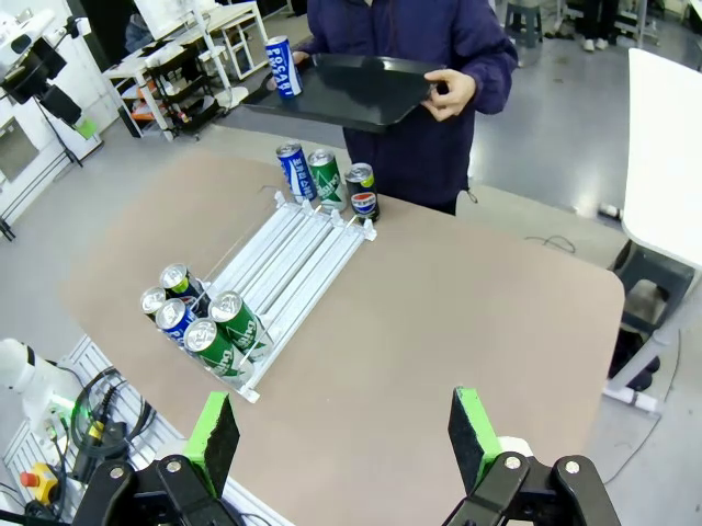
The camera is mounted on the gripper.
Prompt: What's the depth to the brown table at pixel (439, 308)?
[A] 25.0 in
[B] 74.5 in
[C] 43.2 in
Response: A

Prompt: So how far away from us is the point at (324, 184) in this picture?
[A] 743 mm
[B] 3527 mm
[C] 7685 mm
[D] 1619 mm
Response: A

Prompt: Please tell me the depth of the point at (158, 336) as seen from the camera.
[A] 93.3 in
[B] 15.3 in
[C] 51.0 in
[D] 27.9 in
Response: D

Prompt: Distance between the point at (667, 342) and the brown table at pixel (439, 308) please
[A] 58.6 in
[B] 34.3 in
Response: B

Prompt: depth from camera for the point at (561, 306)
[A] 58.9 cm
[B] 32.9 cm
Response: A

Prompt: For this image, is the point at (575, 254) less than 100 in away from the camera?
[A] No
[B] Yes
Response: B

